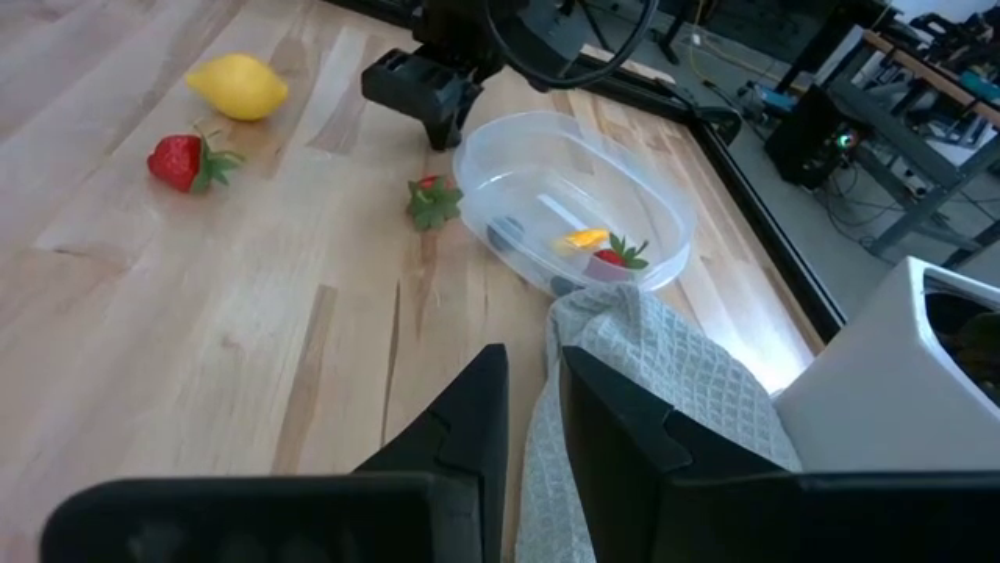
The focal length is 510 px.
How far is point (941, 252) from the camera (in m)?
3.123
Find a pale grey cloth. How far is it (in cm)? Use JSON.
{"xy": [610, 319], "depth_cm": 26.2}
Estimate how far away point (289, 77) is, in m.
0.416
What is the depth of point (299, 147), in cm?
35.7
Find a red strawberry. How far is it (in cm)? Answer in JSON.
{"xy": [185, 164], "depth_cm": 28.0}
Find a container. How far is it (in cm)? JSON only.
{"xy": [553, 182], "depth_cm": 43.4}
